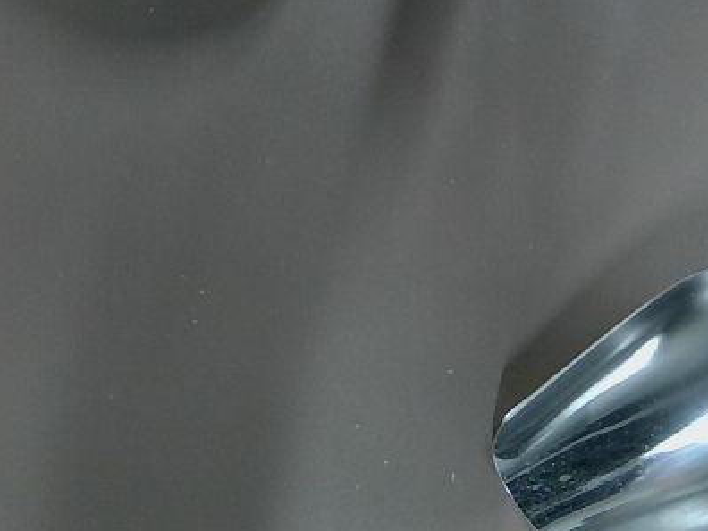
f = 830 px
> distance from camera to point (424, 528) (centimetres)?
~34.2cm.
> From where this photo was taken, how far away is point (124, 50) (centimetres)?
~33.6cm.
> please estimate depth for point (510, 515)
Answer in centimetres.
~34.1cm.
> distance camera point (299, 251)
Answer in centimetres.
~33.8cm.
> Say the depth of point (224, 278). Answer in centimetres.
~33.9cm.
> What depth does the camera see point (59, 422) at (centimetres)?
~34.2cm.
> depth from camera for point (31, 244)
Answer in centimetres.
~34.0cm.
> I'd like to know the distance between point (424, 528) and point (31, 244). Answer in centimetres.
~19.5cm.
